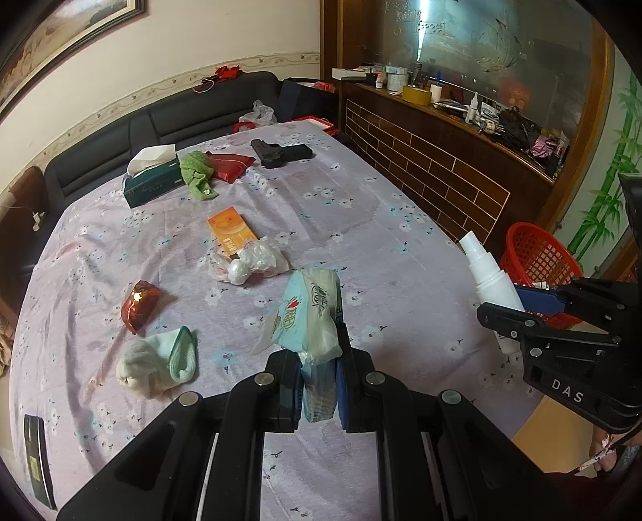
From the look of it, the spot at pixel [187, 404] is 6.2 cm from the camera.
The distance from the camera to the spot at pixel [401, 204] is 39.4 cm.
The depth of the spot at pixel [309, 459] is 17.0 cm.
From the lens, the spot at pixel [318, 146] is about 54.2 cm away.
From the spot at pixel [201, 277] to the spot at pixel [309, 459] it is 25.4 cm.
